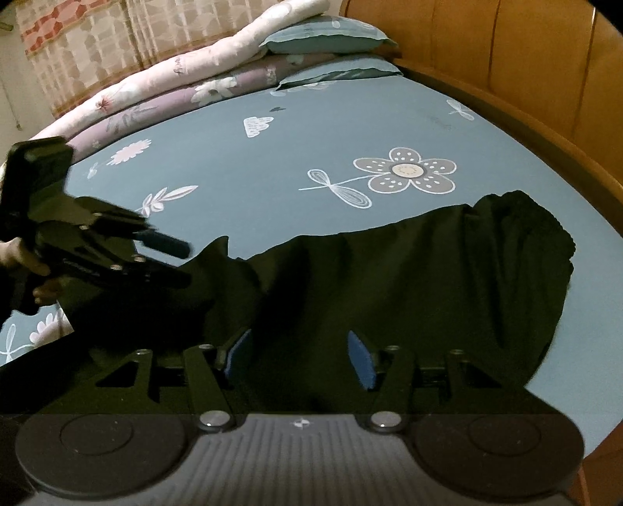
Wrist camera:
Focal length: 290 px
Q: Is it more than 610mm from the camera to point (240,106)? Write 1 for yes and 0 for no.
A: 1
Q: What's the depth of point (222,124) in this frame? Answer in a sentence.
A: From the viewpoint of this photo, point (222,124) is 671mm away.
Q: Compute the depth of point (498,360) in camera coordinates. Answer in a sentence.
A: Point (498,360) is at a depth of 198mm.
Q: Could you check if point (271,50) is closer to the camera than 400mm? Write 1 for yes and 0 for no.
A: 0
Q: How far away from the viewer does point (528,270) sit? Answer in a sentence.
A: The z-distance from the camera to point (528,270) is 230mm.
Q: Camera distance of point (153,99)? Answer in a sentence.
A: Relative to the camera, point (153,99) sits at a depth of 814mm.
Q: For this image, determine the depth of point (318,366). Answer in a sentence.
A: As far as I can tell, point (318,366) is 234mm from the camera.
